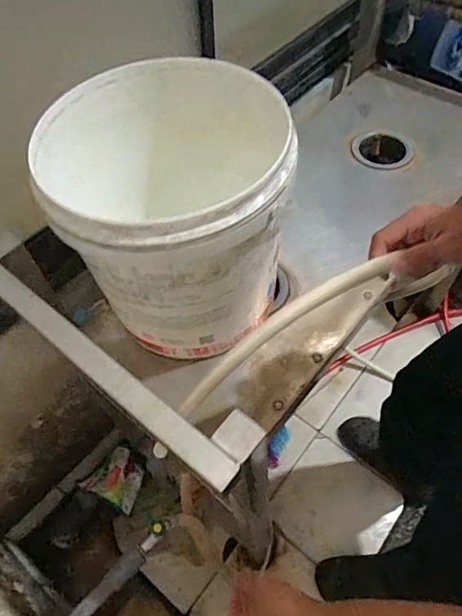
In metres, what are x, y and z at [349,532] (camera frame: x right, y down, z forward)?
(0.312, 0.589, 1.215)

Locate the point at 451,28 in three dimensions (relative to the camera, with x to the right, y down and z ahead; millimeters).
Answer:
(520, -658, 1089)

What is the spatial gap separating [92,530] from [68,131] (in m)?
1.02

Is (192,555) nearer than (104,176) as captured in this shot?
No

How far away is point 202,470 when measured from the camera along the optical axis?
432 millimetres

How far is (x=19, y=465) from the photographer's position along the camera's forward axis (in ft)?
3.35

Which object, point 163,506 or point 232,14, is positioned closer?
point 232,14

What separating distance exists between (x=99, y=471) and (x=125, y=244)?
0.96 m

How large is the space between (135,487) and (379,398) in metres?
0.74

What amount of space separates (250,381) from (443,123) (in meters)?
0.71

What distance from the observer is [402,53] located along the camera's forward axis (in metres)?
1.14

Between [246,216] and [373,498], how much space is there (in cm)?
105.0

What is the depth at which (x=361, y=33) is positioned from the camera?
116.1cm

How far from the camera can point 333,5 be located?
3.757ft

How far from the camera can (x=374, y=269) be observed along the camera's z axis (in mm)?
468

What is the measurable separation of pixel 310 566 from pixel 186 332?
0.86 m

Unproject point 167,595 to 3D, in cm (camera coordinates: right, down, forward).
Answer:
(-15.6, 71.0, 114.2)

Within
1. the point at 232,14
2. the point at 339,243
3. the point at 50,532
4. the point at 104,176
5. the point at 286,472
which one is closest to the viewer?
the point at 104,176

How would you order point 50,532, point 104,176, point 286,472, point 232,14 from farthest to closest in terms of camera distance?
point 286,472 > point 50,532 > point 232,14 > point 104,176

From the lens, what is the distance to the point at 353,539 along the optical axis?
1.21 metres

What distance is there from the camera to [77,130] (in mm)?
588

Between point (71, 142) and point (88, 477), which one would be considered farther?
point (88, 477)

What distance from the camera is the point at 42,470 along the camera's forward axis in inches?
43.34
